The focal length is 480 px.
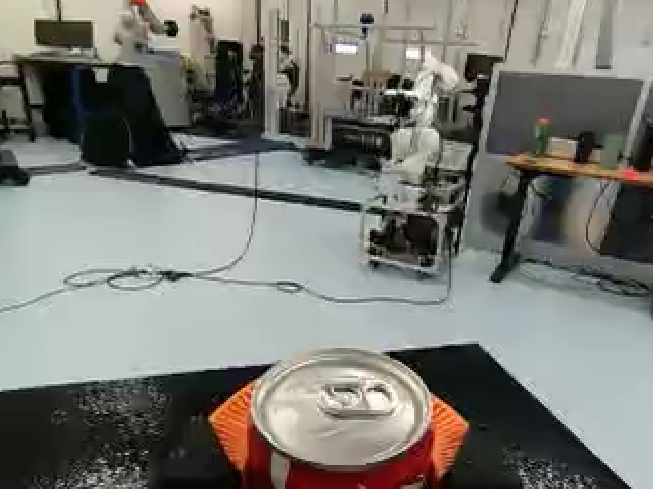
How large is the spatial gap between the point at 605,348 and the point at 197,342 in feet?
6.119

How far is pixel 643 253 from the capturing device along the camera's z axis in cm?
293.0

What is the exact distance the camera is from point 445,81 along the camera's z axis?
105.90 inches

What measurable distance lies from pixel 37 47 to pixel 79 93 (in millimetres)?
1071

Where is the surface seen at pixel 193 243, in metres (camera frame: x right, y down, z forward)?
(-0.856, 0.014, 3.185)

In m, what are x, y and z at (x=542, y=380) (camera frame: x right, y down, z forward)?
(0.893, 0.566, 1.898)

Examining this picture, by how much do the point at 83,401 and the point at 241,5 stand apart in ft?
30.299

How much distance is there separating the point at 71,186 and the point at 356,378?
479.7 cm

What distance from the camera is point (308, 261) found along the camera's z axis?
304.8cm

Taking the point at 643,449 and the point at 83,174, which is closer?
the point at 643,449

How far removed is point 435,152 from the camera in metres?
2.827

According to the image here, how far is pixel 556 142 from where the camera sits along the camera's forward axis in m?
2.948

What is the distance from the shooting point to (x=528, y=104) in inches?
124.43

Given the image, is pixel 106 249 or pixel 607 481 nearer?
pixel 607 481

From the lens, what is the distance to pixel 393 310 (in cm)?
244.7

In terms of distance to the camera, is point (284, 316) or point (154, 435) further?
point (284, 316)

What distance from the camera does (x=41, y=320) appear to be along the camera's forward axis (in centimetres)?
210.4

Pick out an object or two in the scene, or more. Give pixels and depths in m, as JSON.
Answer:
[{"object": "wooden-topped table", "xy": [619, 176], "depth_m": 2.522}]
